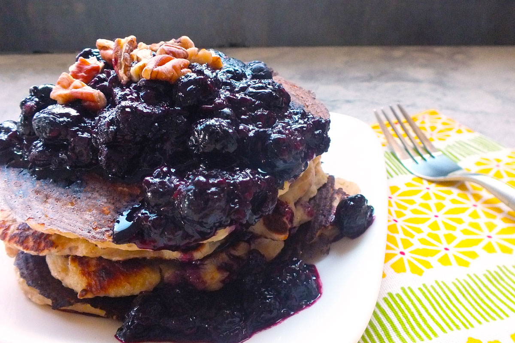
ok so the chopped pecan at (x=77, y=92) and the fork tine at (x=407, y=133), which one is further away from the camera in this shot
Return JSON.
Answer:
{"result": "fork tine"}
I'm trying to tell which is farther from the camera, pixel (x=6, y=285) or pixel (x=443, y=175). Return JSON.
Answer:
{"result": "pixel (x=443, y=175)"}
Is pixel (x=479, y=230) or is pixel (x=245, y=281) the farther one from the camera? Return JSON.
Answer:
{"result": "pixel (x=479, y=230)"}
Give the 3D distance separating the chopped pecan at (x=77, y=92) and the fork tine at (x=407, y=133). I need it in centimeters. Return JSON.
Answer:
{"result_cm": 18.3}
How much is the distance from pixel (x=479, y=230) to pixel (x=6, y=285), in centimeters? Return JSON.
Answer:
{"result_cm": 19.9}
